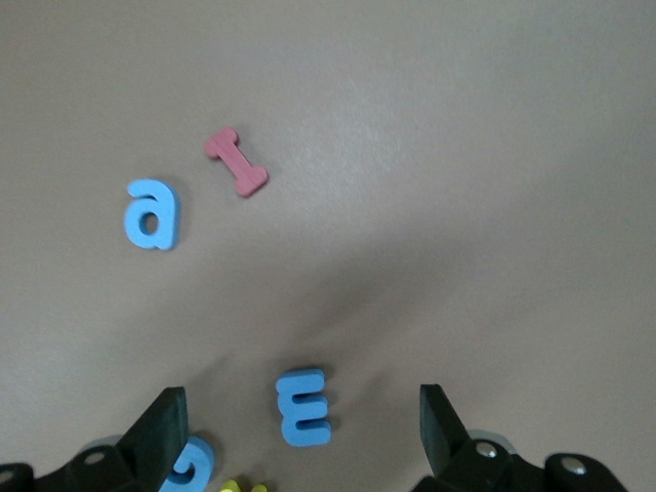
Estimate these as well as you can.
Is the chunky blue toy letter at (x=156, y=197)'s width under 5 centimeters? yes
